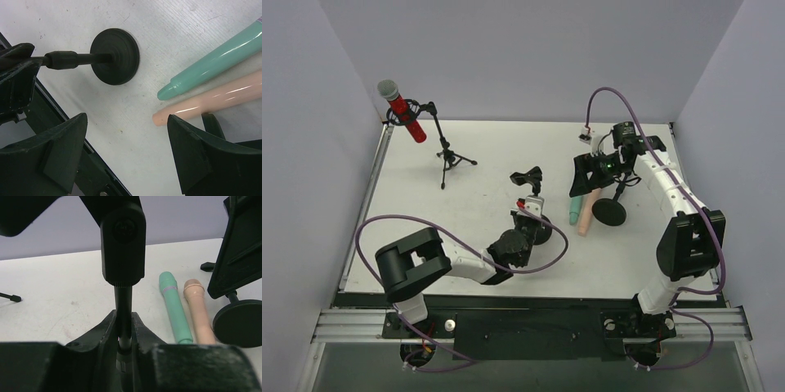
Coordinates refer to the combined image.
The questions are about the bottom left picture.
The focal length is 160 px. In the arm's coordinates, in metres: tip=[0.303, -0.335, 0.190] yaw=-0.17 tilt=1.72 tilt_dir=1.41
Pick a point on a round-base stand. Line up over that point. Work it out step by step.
Round-base stand: at (123, 299)
Where the gripper would land: (123, 384)
Gap right in the picture ≈ -0.001 m
Gap up in the picture ≈ -0.018 m, after correcting for the viewing angle (in raw pixels, the point is above the landing spot)
Picture right, in the arm's axes = (cos(yaw), sin(yaw)) = (cos(-0.17), sin(-0.17)) = (0.986, -0.169)
Picture up, in the arm's axes = (-sin(yaw), cos(yaw)) = (0.169, 0.986)
Move = gap right * picture right + gap up * picture up = -0.001 * (0.986, -0.169) + (-0.018) * (0.169, 0.986) = (-0.004, -0.018) m
New position = tip + move = (0.303, -0.335) + (-0.004, -0.018) = (0.299, -0.353) m
Length of the move = sqrt((-0.004)^2 + (-0.018)^2) = 0.018 m
Lined up before moving (within 0.02 m)? 0.018 < 0.02, so yes
